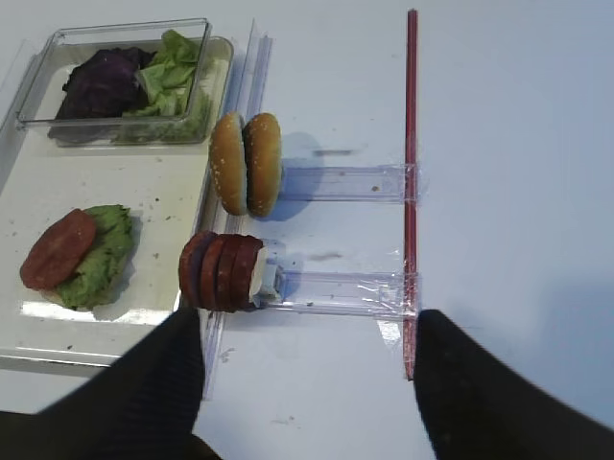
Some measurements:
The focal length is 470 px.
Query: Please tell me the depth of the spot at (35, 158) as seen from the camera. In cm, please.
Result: 52.4 centimetres
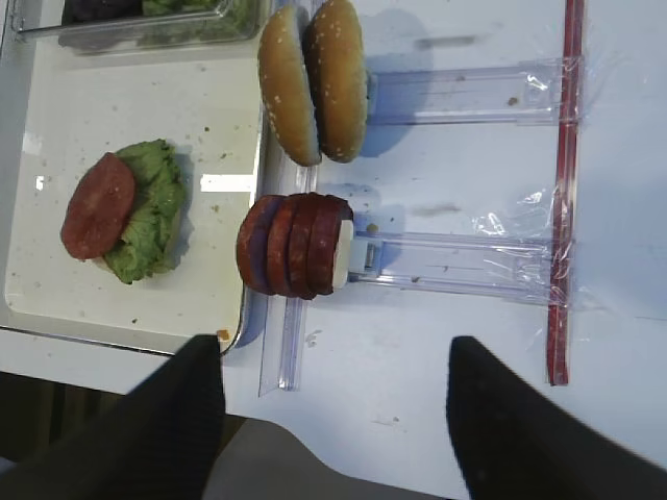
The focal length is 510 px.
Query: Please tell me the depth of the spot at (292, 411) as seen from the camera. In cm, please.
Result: 34.6 centimetres
